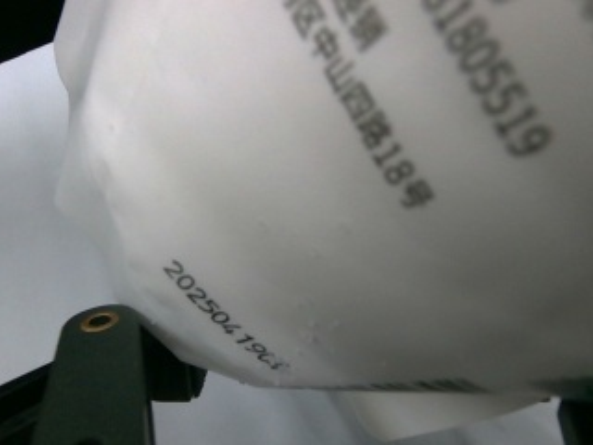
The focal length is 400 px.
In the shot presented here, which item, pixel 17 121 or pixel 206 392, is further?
pixel 17 121

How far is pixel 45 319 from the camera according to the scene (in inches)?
5.75

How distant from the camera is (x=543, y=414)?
10.3cm

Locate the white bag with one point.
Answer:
(356, 186)

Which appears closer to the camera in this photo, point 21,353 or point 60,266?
point 21,353

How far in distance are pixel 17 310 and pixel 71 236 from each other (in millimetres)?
34

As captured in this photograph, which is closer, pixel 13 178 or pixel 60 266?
pixel 60 266

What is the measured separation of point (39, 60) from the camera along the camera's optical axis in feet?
0.912

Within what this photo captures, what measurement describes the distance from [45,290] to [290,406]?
0.106 m

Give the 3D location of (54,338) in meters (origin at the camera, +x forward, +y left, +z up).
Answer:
(0.140, 0.084, -0.040)

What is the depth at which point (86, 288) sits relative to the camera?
15.2cm

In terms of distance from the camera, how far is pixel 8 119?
9.28 inches

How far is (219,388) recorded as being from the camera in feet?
0.396

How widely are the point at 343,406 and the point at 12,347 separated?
4.58 inches

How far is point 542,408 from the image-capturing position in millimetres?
104

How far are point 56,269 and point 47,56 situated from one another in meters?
0.196

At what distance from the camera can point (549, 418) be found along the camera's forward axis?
0.103 metres

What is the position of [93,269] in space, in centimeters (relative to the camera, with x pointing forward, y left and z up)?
(15.7, 7.9, -1.8)
